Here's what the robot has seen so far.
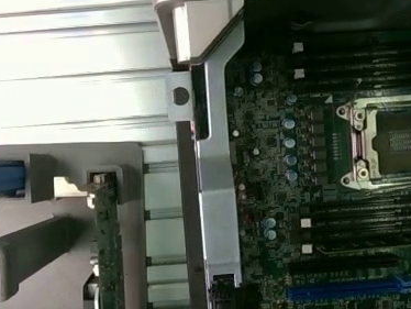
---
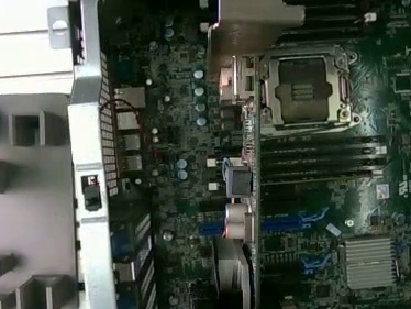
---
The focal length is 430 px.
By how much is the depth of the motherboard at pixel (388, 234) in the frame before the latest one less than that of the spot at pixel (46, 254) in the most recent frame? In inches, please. 2.2 inches
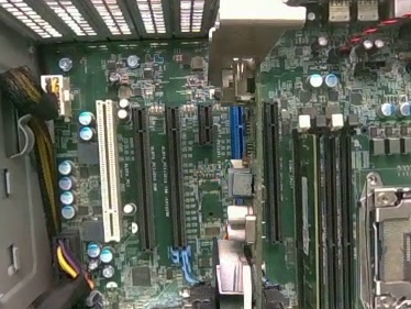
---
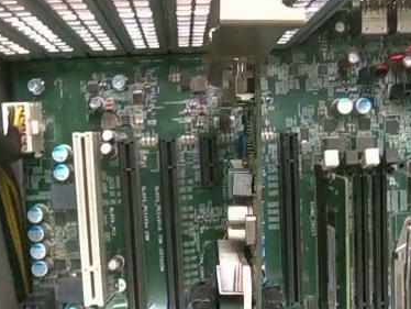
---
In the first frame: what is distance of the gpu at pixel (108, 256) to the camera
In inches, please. 11.9 inches
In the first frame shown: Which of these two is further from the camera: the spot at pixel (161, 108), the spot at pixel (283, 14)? the spot at pixel (161, 108)
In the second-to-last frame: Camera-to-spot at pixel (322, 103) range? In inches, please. 11.0 inches
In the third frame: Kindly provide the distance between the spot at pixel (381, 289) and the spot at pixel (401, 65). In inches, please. 5.8 inches
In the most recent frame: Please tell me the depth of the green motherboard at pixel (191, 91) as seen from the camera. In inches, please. 8.8 inches
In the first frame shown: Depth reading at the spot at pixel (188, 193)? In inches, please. 13.8 inches
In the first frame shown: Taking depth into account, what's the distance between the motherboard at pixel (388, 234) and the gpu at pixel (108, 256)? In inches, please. 8.7 inches
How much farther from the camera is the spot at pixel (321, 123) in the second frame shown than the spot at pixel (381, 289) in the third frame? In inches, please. 4.1 inches
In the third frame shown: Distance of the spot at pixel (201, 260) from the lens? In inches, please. 10.9 inches
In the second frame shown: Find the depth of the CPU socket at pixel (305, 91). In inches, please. 15.1 inches
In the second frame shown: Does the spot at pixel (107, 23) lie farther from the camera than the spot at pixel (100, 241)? yes
